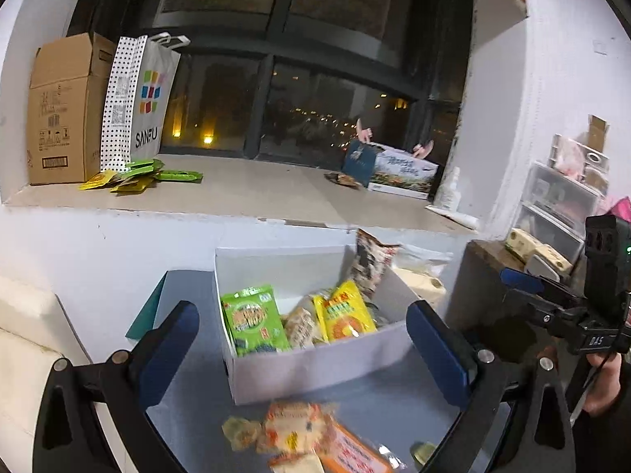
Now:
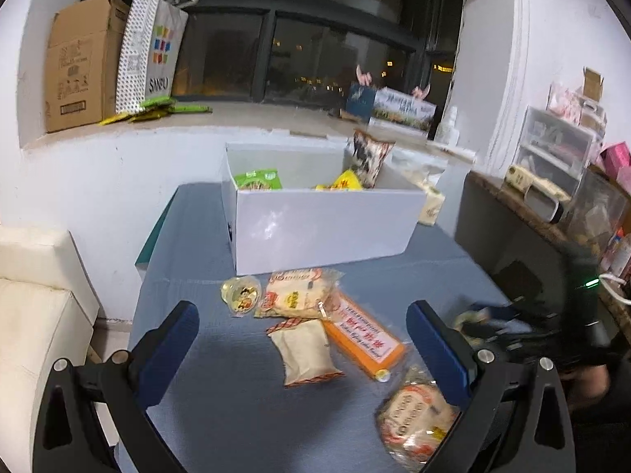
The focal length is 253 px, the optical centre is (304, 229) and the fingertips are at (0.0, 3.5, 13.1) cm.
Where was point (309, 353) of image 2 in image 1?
out of view
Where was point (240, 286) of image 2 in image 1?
[241, 430]
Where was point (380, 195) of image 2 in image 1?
[379, 335]
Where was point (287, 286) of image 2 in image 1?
[286, 425]
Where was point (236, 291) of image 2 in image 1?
[237, 431]
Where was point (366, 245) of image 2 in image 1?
[363, 367]
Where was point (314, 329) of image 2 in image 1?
[312, 464]
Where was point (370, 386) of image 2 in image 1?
out of view
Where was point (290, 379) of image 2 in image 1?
out of view
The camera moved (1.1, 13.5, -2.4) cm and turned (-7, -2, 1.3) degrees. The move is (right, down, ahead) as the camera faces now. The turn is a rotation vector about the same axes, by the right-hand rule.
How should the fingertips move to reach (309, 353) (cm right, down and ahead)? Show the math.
In image 1: out of view, so can't triangulate
Depth ≈ 21.8 cm
Right of the camera ≈ 0.5 cm
Down from the camera ≈ 11.7 cm
From the fingertips = (right, down, depth) − fingertips = (0.5, 11.7, 21.8) − (0.0, 3.5, 13.1) = (0.5, 8.2, 8.7) cm
Would closing now pinch that exact spot? no
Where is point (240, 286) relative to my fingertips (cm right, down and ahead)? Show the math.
In image 1: (241, 430)
Lens distortion: too large to triangulate
Depth ≈ 25.8 cm
Right of the camera ≈ -6.9 cm
Down from the camera ≈ 6.1 cm
From the fingertips = (right, down, depth) − fingertips = (-6.9, 6.1, 25.8) − (0.0, 3.5, 13.1) = (-6.9, 2.6, 12.7) cm
Would closing now pinch that exact spot? no
